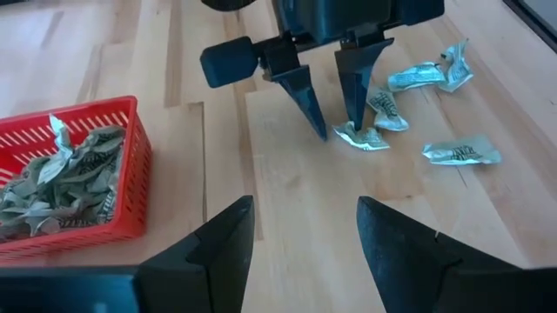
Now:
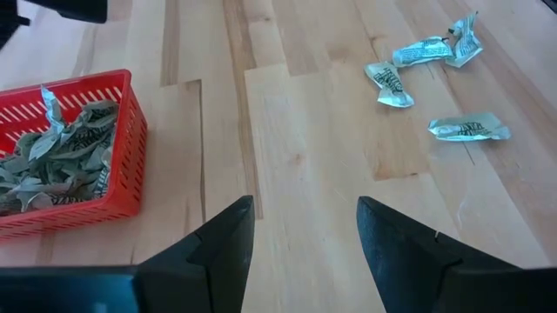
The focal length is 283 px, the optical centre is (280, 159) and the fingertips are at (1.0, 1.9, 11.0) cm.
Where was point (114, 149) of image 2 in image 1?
[120, 173]
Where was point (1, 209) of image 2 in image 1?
[10, 233]
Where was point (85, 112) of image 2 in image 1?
[92, 136]
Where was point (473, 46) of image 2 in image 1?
[464, 72]
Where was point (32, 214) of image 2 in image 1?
[40, 238]
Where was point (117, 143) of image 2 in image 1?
[123, 167]
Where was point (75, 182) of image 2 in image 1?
[81, 205]
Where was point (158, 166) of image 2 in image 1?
[162, 187]
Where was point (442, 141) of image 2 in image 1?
[436, 165]
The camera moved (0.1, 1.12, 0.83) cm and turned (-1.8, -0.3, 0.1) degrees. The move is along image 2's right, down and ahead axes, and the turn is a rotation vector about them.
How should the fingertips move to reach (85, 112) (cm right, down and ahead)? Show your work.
In image 1: (92, 136)
Lens distortion: small
Without the rotation = (92, 136) rotated by (1.8, 0.3, -0.1) degrees = (94, 127)
Disparity in y = 127 - 112 = 15 px
Pixels from centre = 127 - 159 = -32 px
Depth = (focal length * move down - pixels from centre * move ahead) / disparity = (283 * 1.12 - (-32) * 0.83) / 15 = (316.96 - (-26.56)) / 15 = 343.52 / 15 = 22.9 cm
Right of the camera ≈ -16.0 cm
Down from the camera ≈ -3.8 cm
Offset = (right, down, depth) - fingertips = (-16.0, -3.8, 22.9) - (1.0, 1.9, 11.0) = (-17.0, -5.7, 11.9) cm
Between the fingers? no
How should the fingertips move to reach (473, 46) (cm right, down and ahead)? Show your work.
In image 1: (464, 72)
Lens distortion: small
Without the rotation = (464, 72) rotated by (1.8, 0.3, -0.1) degrees = (468, 62)
Disparity in y = 62 - 46 = 16 px
Pixels from centre = 62 - 159 = -97 px
Depth = (focal length * move down - pixels from centre * move ahead) / disparity = (283 * 1.12 - (-97) * 0.83) / 16 = (316.96 - (-80.51)) / 16 = 397.47 / 16 = 24.8 cm
Right of the camera ≈ 17.1 cm
Down from the camera ≈ -10.1 cm
Offset = (right, down, depth) - fingertips = (17.1, -10.1, 24.8) - (1.0, 1.9, 11.0) = (16.1, -12.0, 13.8) cm
Between the fingers? no
